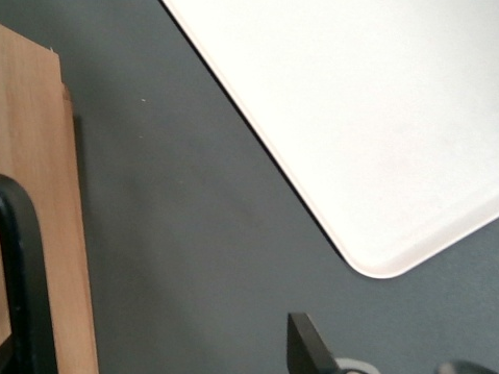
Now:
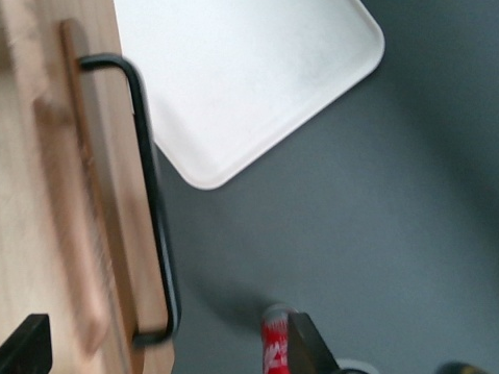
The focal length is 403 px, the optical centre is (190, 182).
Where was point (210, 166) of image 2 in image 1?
[385, 247]
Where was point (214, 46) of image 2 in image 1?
[401, 93]
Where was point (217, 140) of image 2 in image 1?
[396, 214]
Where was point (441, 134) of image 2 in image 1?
out of view
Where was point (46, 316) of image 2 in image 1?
on the gripper
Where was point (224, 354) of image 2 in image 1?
out of view
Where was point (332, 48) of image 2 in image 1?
out of view
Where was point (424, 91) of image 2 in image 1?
out of view
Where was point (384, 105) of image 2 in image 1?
out of view
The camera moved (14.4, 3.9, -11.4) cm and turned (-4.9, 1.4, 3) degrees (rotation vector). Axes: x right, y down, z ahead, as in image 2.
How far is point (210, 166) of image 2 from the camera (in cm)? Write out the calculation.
Same point in image 1: (385, 247)
Lens distortion: small
Corrected for the turn = (385, 247) rotated by (4.9, -1.4, -3) degrees = (373, 202)
Shift in x = 373 − 210 = 163 px
Pixels from centre = 373 − 190 = 183 px
Depth = (focal length × move right − pixels from centre × move ahead) / shift = (403 × 14.4 − 183 × (-11.4)) / 163 = (5803.2 − (-2086.2)) / 163 = 7889.4 / 163 = 48.4 cm
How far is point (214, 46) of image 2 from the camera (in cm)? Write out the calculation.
Same point in image 1: (401, 93)
Lens distortion: small
Corrected for the turn = (401, 93) rotated by (4.9, -1.4, -3) degrees = (388, 47)
Shift in x = 388 − 214 = 174 px
Pixels from centre = 388 − 190 = 198 px
Depth = (focal length × move right − pixels from centre × move ahead) / shift = (403 × 14.4 − 198 × (-11.4)) / 174 = (5803.2 − (-2257.2)) / 174 = 8060.4 / 174 = 46.3 cm
